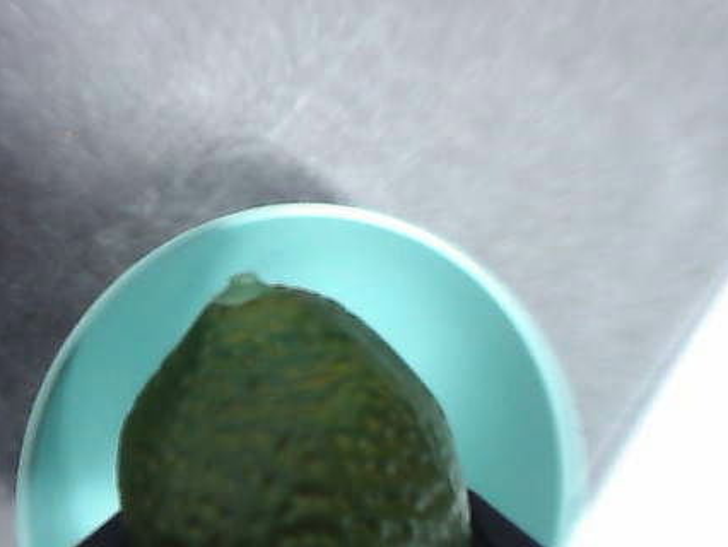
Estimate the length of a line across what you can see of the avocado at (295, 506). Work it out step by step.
Real size ≈ 4.8 cm
Edges: (124, 511), (468, 502)
Size in pixels = √((468 − 124)² + (511 − 502)²) = 344 px
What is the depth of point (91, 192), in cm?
21.1
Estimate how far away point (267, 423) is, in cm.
10.2
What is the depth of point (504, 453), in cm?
19.5
